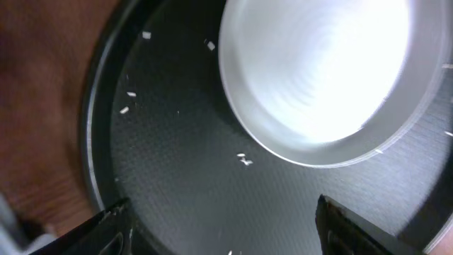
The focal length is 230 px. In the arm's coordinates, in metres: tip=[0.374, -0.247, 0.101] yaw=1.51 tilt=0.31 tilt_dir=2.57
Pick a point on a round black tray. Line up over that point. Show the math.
Round black tray: at (216, 206)
Spot straight below the gripper: (207, 145)
Gap right in the image ~ 0.009 m
Gap up in the image ~ -0.059 m
Image right, in the arm's axes = (cos(yaw), sin(yaw)) = (cos(1.51), sin(1.51)) = (0.061, 0.998)
Image up, in the arm's axes = (-sin(yaw), cos(yaw)) = (-0.998, 0.061)
Move = gap right * image right + gap up * image up = 0.009 * (0.061, 0.998) + (-0.059) * (-0.998, 0.061) = (0.059, 0.005) m
Goal = tip + move = (0.374, -0.247) + (0.059, 0.005) = (0.433, -0.242) m
Distance to move = sqrt(0.059**2 + 0.005**2) = 0.059 m
Lined up before moving (within 0.02 m)? 0.059 >= 0.02, so no
